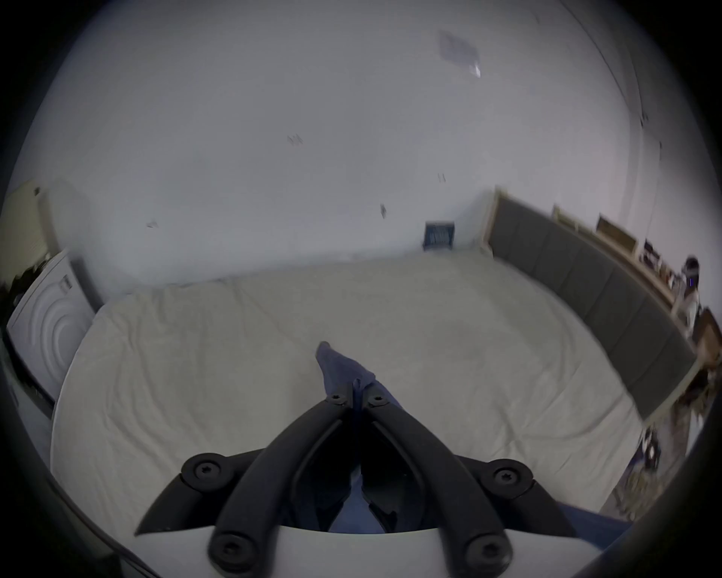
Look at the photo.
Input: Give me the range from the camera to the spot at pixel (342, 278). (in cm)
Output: 74.5 centimeters
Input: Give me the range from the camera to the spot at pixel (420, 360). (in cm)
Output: 47.4 centimeters
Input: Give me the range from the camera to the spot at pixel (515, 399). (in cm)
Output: 36.7 centimeters
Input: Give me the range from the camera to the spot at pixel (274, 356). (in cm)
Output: 46.6 centimeters
